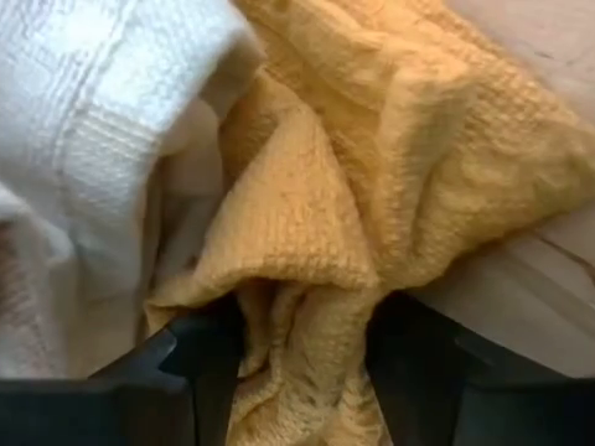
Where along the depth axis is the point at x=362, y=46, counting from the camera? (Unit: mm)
81 mm

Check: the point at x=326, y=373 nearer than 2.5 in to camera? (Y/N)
N

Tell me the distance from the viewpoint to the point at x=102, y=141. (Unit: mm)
75 mm

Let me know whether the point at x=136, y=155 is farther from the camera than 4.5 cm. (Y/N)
Y

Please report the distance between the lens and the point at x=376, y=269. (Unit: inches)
3 in

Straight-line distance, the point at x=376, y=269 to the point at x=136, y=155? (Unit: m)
0.05 m

